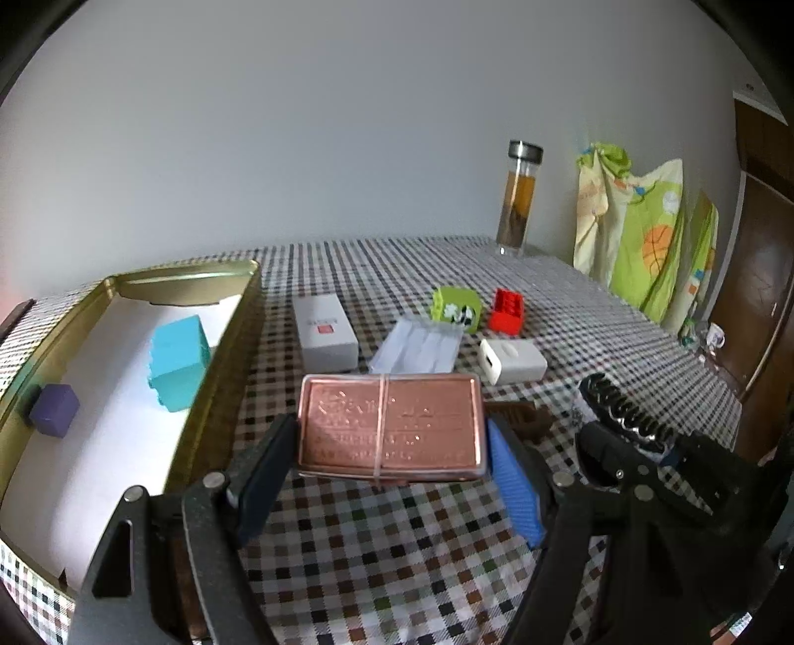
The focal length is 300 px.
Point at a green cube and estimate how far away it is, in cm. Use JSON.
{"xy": [457, 308], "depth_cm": 26.9}
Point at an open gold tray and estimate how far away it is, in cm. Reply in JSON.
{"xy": [219, 348], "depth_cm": 15.1}
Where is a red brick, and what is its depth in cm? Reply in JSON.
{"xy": [506, 310], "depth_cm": 28.9}
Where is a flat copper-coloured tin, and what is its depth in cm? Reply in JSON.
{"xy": [392, 427], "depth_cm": 10.9}
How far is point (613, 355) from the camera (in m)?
0.272
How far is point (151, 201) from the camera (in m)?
0.335
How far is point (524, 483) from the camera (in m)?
0.070
